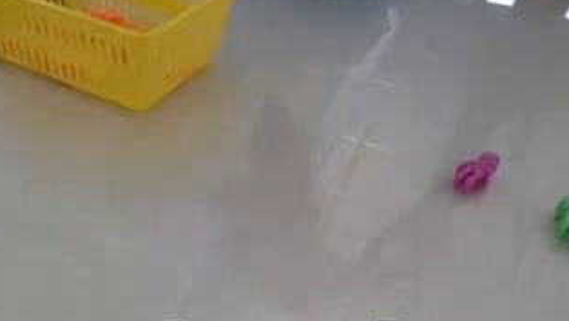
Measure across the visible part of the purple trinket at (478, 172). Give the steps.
True size ≈ 3.0 cm
Edge pixels: (454, 185), (499, 163)
Size in pixels = √((499 - 454)² + (185 - 163)²) = 50 px
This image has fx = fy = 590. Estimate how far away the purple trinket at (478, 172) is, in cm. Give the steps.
Distance = focal length × true size / size in pixels = 590 × 3.0 / 50 = 35.4 cm
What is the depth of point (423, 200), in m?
0.34
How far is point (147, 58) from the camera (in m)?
0.33
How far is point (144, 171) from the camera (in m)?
0.33
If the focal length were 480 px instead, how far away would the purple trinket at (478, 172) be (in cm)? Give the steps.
Distance = focal length × true size / size in pixels = 480 × 3.0 / 50 = 28.8 cm
